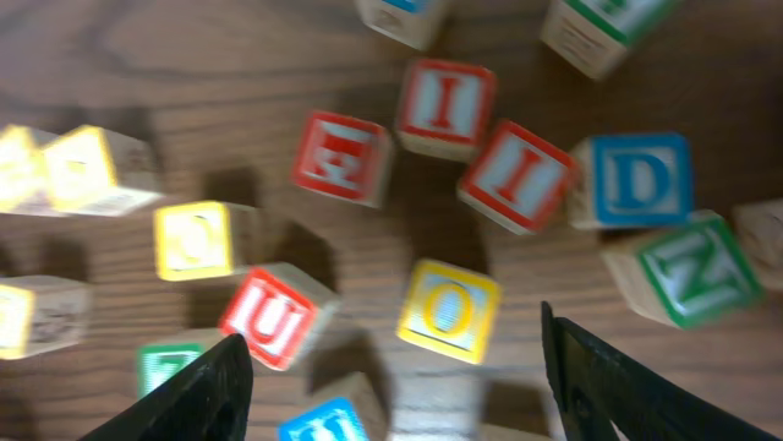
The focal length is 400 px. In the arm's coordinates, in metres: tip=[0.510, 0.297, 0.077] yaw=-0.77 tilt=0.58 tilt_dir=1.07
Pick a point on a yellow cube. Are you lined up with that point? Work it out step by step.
Yellow cube: at (449, 308)
Spot straight below the gripper: (410, 332)
Offset right in the picture ≈ 0.014 m
Offset up in the picture ≈ 0.009 m
Picture right, in the arm's axes = (cos(yaw), sin(yaw)) = (cos(-0.77), sin(-0.77)) = (0.718, -0.696)
Picture up, in the arm's axes = (-sin(yaw), cos(yaw)) = (0.696, 0.718)
Move = offset right * picture right + offset up * picture up = 0.014 * (0.718, -0.696) + 0.009 * (0.696, 0.718) = (0.016, -0.003) m
Goal = tip + move = (0.510, 0.297) + (0.016, -0.003) = (0.526, 0.294) m
Length of the move = sqrt(0.016^2 + (-0.003)^2) = 0.016 m
Lined up (within 0.02 m)? 0.016 < 0.02, so yes
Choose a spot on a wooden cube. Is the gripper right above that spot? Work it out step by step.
Wooden cube: at (449, 87)
Spot straight below the gripper: (410, 332)
Offset right in the picture ≈ 0.015 m
Offset up in the picture ≈ 0.090 m
Picture right, in the arm's axes = (cos(yaw), sin(yaw)) = (cos(-0.77), sin(-0.77)) = (0.718, -0.696)
Picture up, in the arm's axes = (-sin(yaw), cos(yaw)) = (0.696, 0.718)
Move = offset right * picture right + offset up * picture up = 0.015 * (0.718, -0.696) + 0.090 * (0.696, 0.718) = (0.073, 0.054) m
Goal = tip + move = (0.510, 0.297) + (0.073, 0.054) = (0.583, 0.351) m
Length of the move = sqrt(0.073^2 + 0.054^2) = 0.091 m
Lined up (within 0.02 m)? 0.091 >= 0.02, so no
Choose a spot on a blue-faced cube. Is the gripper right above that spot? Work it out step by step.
Blue-faced cube: at (631, 194)
Spot straight below the gripper: (410, 332)
Offset right in the picture ≈ 0.076 m
Offset up in the picture ≈ 0.048 m
Picture right, in the arm's axes = (cos(yaw), sin(yaw)) = (cos(-0.77), sin(-0.77)) = (0.718, -0.696)
Picture up, in the arm's axes = (-sin(yaw), cos(yaw)) = (0.696, 0.718)
Move = offset right * picture right + offset up * picture up = 0.076 * (0.718, -0.696) + 0.048 * (0.696, 0.718) = (0.088, -0.018) m
Goal = tip + move = (0.510, 0.297) + (0.088, -0.018) = (0.598, 0.279) m
Length of the move = sqrt(0.088^2 + (-0.018)^2) = 0.090 m
Lined up (within 0.02 m)? 0.090 >= 0.02, so no
